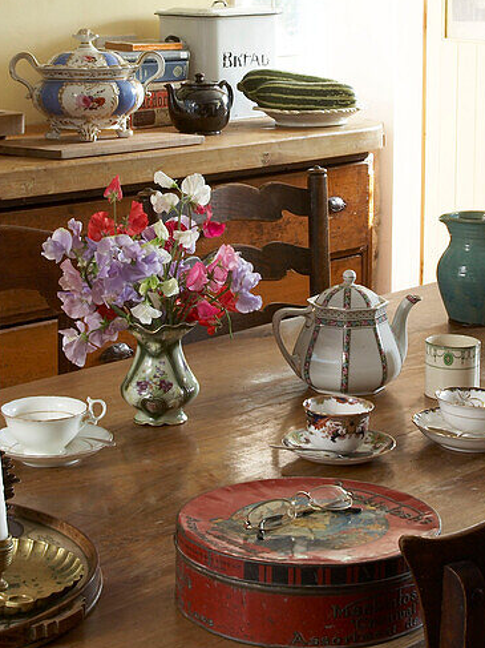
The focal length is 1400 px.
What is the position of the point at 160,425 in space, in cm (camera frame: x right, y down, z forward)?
(-10, 13, 175)

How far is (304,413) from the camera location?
70.4 inches

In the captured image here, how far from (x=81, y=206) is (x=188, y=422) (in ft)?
5.40

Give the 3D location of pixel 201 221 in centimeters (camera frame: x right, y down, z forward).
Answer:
(-5, -13, 171)

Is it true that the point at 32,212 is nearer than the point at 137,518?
No

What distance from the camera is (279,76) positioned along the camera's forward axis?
3954 millimetres

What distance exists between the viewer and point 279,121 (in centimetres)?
395

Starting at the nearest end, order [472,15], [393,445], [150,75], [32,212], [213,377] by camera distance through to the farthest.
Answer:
[393,445] < [213,377] < [32,212] < [150,75] < [472,15]

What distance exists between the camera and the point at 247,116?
4.18 m

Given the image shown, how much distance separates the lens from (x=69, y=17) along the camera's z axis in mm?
3986

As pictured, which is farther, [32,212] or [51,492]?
[32,212]

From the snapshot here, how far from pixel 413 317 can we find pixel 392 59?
329cm

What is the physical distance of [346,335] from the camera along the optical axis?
71.0 inches

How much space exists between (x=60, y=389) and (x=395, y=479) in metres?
0.54

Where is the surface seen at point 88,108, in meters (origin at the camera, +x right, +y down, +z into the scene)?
(-0.38, -0.53, 3.46)

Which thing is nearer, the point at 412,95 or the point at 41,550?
the point at 41,550

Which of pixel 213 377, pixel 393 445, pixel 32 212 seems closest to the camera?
pixel 393 445

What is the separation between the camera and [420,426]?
5.47ft

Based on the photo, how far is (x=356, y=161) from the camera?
13.2 ft

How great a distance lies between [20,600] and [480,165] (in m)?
4.02

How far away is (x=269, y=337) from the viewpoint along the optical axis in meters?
2.20

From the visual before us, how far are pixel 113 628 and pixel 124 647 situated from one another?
37 mm

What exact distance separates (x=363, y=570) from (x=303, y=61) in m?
4.93
